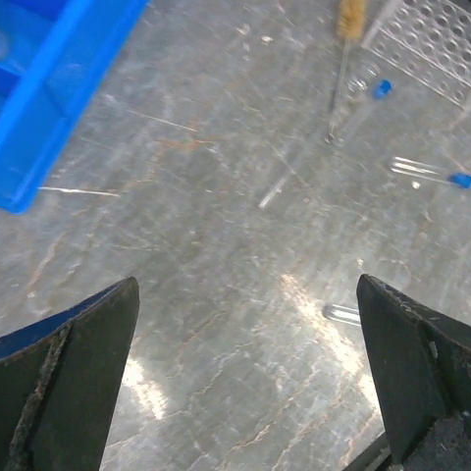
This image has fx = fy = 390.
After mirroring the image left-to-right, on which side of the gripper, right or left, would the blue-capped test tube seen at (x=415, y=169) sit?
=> Left.
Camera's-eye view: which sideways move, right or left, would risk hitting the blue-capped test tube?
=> Right.
